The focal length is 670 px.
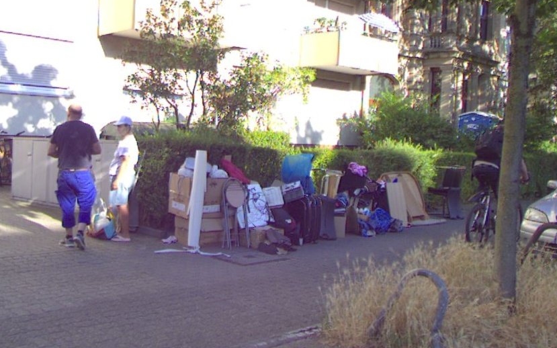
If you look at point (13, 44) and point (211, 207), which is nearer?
point (211, 207)

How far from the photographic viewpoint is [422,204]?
12763 mm

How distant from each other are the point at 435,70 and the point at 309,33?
325 inches

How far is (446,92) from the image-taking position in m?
28.2

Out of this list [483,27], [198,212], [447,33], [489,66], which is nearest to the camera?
[198,212]

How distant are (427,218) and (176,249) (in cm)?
608

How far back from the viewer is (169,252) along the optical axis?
778 cm

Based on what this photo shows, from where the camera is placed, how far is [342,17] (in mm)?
24585

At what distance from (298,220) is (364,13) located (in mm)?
15243

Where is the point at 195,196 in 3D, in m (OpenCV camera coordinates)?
(-1.01, 0.26, 8.04)

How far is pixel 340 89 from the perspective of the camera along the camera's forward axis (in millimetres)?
24838

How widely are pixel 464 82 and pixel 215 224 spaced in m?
22.4

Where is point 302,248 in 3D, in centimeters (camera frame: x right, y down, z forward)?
(29, 91, 871)

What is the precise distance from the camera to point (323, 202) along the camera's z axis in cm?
932

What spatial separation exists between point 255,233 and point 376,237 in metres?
2.21

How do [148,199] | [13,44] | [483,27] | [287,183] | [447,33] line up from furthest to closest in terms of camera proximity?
[483,27], [447,33], [13,44], [287,183], [148,199]

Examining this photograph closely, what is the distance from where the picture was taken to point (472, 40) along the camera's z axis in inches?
1163

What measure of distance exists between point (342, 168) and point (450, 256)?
16.4 ft

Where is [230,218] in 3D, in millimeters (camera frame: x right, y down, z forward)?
(-616, 538, 8508)

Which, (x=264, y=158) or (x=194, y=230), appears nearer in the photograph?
(x=194, y=230)

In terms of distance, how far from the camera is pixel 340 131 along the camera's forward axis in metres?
24.8

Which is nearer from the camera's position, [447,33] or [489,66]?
[447,33]

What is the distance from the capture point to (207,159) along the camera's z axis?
9.03m
